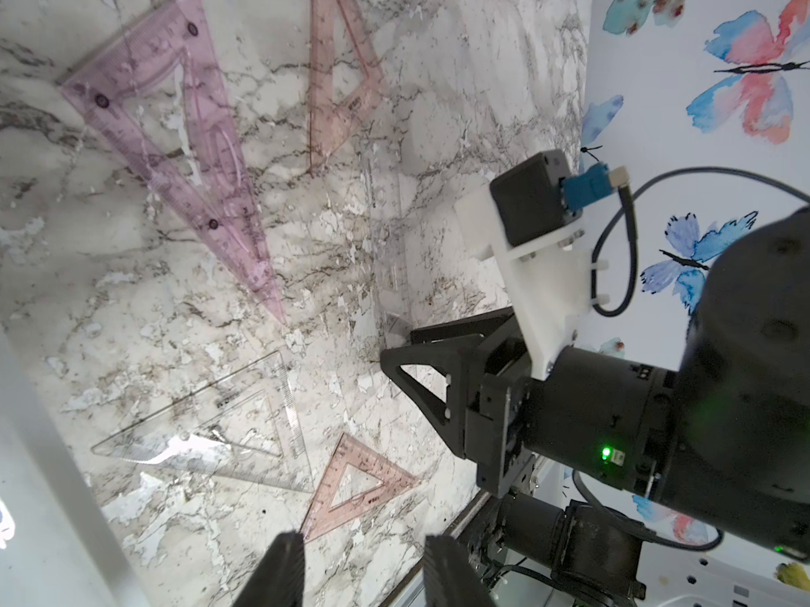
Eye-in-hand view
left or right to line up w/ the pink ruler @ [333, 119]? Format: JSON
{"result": "left"}
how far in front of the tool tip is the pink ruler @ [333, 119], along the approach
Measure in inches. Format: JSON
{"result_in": 6.6}
